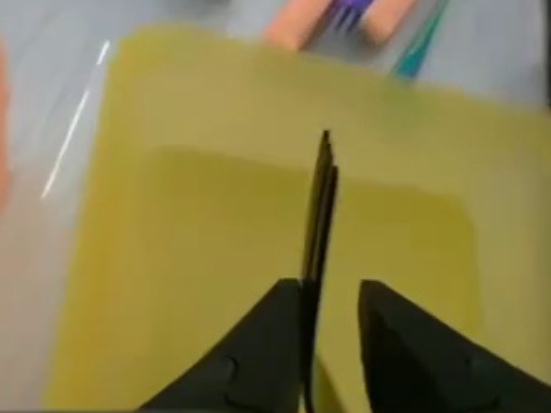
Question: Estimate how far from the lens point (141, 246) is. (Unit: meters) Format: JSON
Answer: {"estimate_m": 0.216}

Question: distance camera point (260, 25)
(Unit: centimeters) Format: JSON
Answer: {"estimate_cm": 27.2}

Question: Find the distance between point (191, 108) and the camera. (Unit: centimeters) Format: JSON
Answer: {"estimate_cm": 22.5}

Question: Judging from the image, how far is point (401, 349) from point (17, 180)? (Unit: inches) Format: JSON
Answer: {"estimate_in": 7.2}

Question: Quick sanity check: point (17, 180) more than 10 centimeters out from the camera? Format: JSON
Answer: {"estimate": true}

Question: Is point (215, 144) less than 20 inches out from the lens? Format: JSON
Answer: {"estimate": true}

